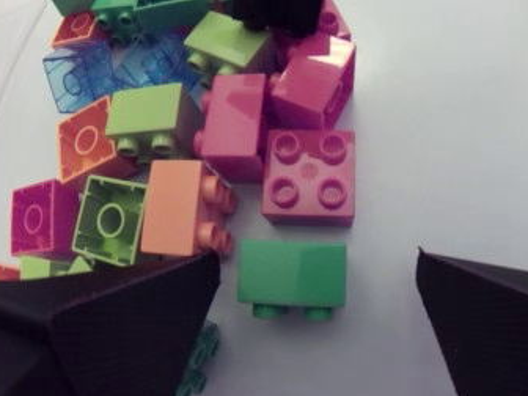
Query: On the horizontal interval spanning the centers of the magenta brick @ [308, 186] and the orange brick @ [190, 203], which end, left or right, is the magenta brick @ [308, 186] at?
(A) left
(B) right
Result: (B) right
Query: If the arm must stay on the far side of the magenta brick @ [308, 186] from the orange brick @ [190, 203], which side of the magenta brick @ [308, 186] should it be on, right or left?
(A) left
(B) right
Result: (B) right
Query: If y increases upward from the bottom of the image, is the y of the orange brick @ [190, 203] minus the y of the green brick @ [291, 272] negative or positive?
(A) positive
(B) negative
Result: (A) positive
